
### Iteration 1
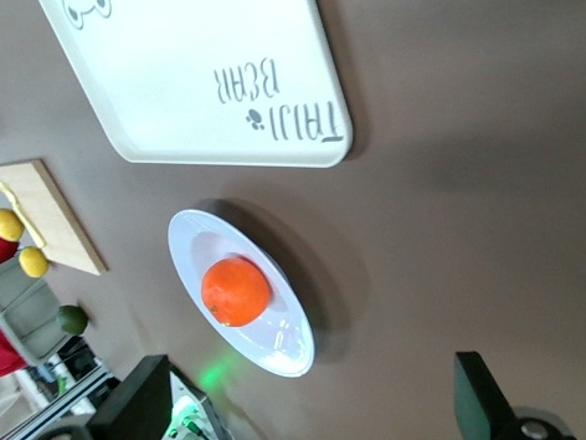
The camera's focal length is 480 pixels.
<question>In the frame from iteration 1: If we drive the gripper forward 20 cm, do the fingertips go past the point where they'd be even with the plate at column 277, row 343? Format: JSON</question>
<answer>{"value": false}</answer>

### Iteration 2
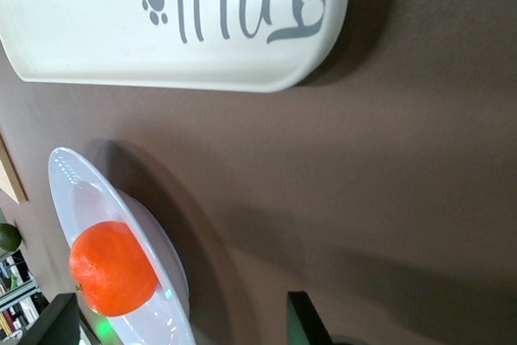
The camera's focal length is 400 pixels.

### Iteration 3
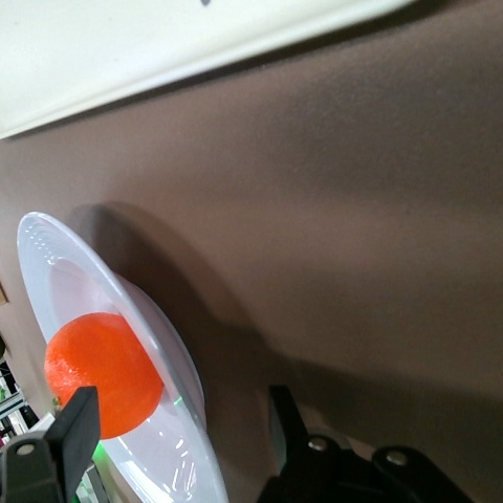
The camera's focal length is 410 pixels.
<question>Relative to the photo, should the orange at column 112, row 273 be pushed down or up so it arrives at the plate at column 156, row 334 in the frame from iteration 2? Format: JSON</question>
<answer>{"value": "down"}</answer>
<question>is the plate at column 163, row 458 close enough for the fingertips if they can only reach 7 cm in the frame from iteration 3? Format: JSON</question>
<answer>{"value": false}</answer>
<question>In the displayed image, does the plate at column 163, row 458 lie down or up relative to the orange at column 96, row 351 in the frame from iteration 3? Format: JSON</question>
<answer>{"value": "down"}</answer>
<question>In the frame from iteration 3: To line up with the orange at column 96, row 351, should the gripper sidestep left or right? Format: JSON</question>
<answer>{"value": "left"}</answer>
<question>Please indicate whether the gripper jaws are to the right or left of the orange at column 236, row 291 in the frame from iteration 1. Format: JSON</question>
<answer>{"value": "right"}</answer>
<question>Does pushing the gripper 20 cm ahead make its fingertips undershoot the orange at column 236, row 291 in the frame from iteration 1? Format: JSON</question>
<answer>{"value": true}</answer>
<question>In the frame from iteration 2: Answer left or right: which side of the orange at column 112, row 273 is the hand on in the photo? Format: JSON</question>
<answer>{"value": "right"}</answer>
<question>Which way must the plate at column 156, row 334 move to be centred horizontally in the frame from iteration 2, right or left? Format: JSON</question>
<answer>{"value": "right"}</answer>
